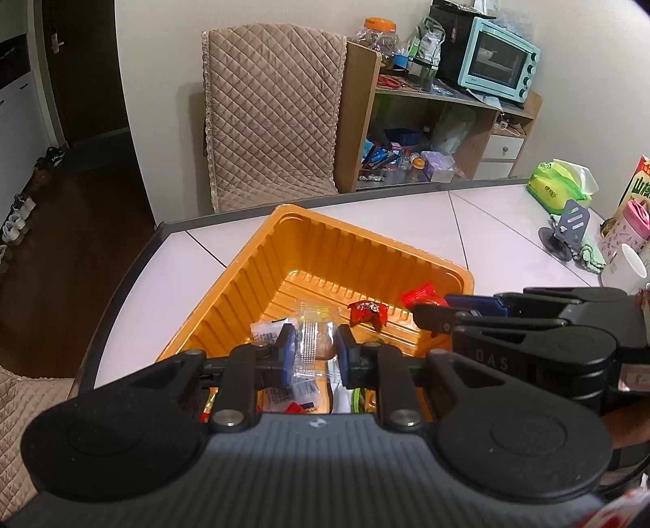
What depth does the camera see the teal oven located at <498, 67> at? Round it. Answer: 0.89 m.
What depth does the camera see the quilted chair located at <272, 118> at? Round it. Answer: 0.87 m.
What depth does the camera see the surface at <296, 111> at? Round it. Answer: 0.88 m.
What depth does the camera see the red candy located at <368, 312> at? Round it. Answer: 0.29 m.
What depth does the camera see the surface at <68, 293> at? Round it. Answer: 1.06 m.
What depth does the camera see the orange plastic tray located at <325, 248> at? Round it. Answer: 0.32 m.
